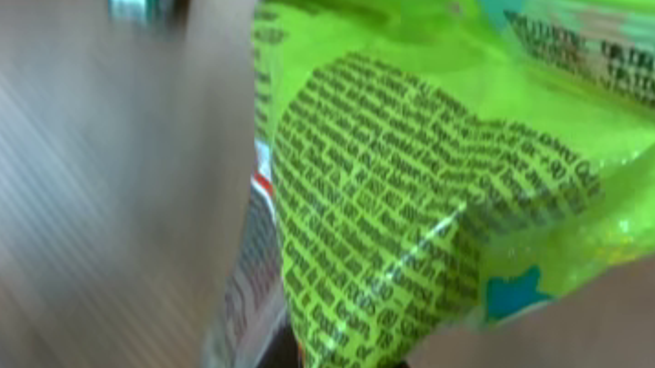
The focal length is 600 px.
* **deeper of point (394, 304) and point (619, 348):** point (619, 348)
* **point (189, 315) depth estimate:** 36.5 cm
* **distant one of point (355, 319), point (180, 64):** point (180, 64)
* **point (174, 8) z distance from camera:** 35.4 cm
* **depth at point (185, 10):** 35.2 cm
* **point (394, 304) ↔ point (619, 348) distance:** 27.9 cm
